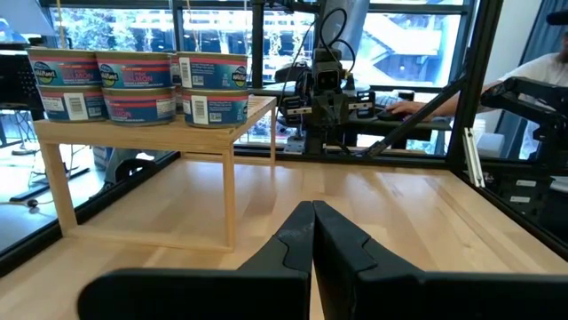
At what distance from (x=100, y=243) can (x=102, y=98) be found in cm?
19.5

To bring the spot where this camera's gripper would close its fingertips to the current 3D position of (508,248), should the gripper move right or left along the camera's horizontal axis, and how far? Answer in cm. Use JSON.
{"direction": "right", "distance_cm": 29.8}

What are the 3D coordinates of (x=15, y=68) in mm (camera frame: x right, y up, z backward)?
(-1788, 627, -1880)

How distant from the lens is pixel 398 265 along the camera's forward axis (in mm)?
60

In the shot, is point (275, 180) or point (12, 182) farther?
point (12, 182)

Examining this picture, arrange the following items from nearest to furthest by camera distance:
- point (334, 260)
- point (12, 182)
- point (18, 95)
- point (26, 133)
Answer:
point (334, 260)
point (18, 95)
point (12, 182)
point (26, 133)

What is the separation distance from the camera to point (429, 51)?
296.2 cm

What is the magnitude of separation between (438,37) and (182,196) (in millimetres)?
3245

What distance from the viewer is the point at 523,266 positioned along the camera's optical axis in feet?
1.181

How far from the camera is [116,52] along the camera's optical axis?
303 millimetres

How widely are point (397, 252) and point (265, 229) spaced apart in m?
0.186

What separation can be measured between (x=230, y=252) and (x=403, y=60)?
3173mm

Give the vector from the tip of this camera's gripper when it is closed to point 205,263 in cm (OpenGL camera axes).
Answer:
(-11.1, -10.5, -24.6)

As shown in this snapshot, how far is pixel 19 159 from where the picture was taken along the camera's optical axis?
3130 mm

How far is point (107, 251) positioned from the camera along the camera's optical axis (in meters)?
0.374

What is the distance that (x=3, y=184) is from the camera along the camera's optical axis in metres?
2.531

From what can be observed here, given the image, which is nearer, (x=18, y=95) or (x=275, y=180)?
(x=275, y=180)

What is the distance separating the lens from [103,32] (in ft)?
10.469

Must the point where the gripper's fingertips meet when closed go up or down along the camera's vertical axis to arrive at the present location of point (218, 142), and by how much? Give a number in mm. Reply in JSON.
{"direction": "up", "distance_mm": 43}

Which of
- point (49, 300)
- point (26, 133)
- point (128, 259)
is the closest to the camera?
point (49, 300)

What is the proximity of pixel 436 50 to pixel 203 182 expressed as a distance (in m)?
3.160

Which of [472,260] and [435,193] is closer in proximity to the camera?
[472,260]

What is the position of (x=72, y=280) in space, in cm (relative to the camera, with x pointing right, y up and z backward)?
(-24.3, -13.3, -32.2)

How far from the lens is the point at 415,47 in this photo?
2.961 meters

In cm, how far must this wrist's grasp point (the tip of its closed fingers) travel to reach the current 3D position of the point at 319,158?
62.0

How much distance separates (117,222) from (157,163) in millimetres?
239

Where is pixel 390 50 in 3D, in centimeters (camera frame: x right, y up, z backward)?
(109.2, 118.0, -298.9)
